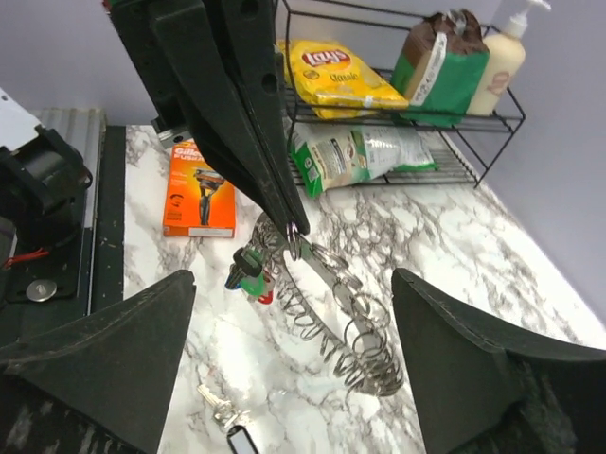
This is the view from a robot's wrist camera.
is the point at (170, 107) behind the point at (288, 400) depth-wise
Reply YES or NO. NO.
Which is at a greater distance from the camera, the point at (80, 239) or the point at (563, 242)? The point at (563, 242).
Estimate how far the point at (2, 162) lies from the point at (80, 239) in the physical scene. 152 millimetres.
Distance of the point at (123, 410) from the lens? 92 millimetres.
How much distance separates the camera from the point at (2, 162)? 354 millimetres.
